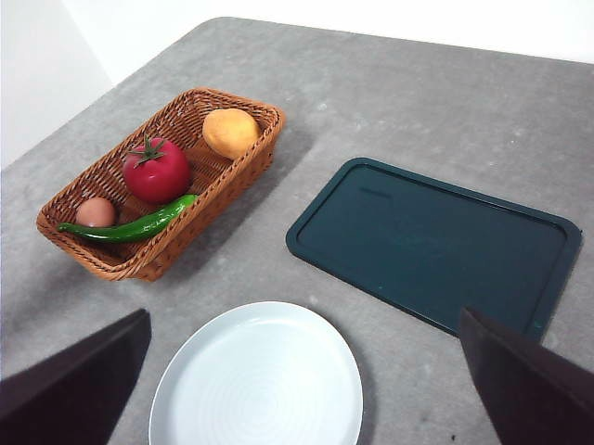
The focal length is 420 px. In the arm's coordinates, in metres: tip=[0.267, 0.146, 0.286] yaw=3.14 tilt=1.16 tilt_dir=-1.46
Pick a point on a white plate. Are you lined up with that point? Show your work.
White plate: pixel (266, 375)
Where the gripper would land if it went straight down: below the picture
Gap right in the picture ≈ -0.095 m
Gap up in the picture ≈ 0.102 m
Picture right, in the arm's axes = (cos(yaw), sin(yaw)) = (cos(3.14), sin(3.14)) = (-1.000, 0.002)
Picture up, in the arm's axes = (-sin(yaw), cos(yaw)) = (-0.002, -1.000)
Move = gap right × picture right + gap up × picture up = -0.095 × (-1.000, 0.002) + 0.102 × (-0.002, -1.000) = (0.095, -0.102) m
New position = tip + move = (0.267, 0.146) + (0.095, -0.102) = (0.362, 0.044) m
Length of the move = √(0.095² + (-0.102)²) = 0.139 m
Lined up (within 0.02 m)? 0.139 ≥ 0.02, so no
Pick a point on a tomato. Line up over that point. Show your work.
Tomato: pixel (155, 167)
Where the gripper would land if it went straight down: below the picture
Gap right in the picture ≈ -0.224 m
Gap up in the picture ≈ 0.337 m
Picture right, in the arm's axes = (cos(yaw), sin(yaw)) = (cos(3.14), sin(3.14)) = (-1.000, 0.002)
Picture up, in the arm's axes = (-sin(yaw), cos(yaw)) = (-0.002, -1.000)
Move = gap right × picture right + gap up × picture up = -0.224 × (-1.000, 0.002) + 0.337 × (-0.002, -1.000) = (0.223, -0.337) m
New position = tip + move = (0.267, 0.146) + (0.223, -0.337) = (0.490, -0.191) m
Length of the move = √(0.223² + (-0.337)²) = 0.404 m
Already lined up (within 0.02 m)? 0.404 ≥ 0.02, so no
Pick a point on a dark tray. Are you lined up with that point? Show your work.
Dark tray: pixel (433, 247)
Where the gripper would land if it went straight down: below the picture
Gap right in the picture ≈ 0.078 m
Gap up in the picture ≈ 0.215 m
Picture right, in the arm's axes = (cos(yaw), sin(yaw)) = (cos(3.14), sin(3.14)) = (-1.000, 0.002)
Picture up, in the arm's axes = (-sin(yaw), cos(yaw)) = (-0.002, -1.000)
Move = gap right × picture right + gap up × picture up = 0.078 × (-1.000, 0.002) + 0.215 × (-0.002, -1.000) = (-0.078, -0.215) m
New position = tip + move = (0.267, 0.146) + (-0.078, -0.215) = (0.189, -0.069) m
Length of the move = √((-0.078)² + (-0.215)²) = 0.229 m
Lined up (within 0.02 m)? 0.229 ≥ 0.02, so no
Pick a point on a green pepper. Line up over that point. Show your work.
Green pepper: pixel (147, 226)
Where the gripper would land if it went straight down: below the picture
Gap right in the picture ≈ -0.236 m
Gap up in the picture ≈ 0.274 m
Picture right, in the arm's axes = (cos(yaw), sin(yaw)) = (cos(3.14), sin(3.14)) = (-1.000, 0.002)
Picture up, in the arm's axes = (-sin(yaw), cos(yaw)) = (-0.002, -1.000)
Move = gap right × picture right + gap up × picture up = -0.236 × (-1.000, 0.002) + 0.274 × (-0.002, -1.000) = (0.235, -0.274) m
New position = tip + move = (0.267, 0.146) + (0.235, -0.274) = (0.502, -0.128) m
Length of the move = √(0.235² + (-0.274)²) = 0.361 m
Already lined up (within 0.02 m)? 0.361 ≥ 0.02, so no
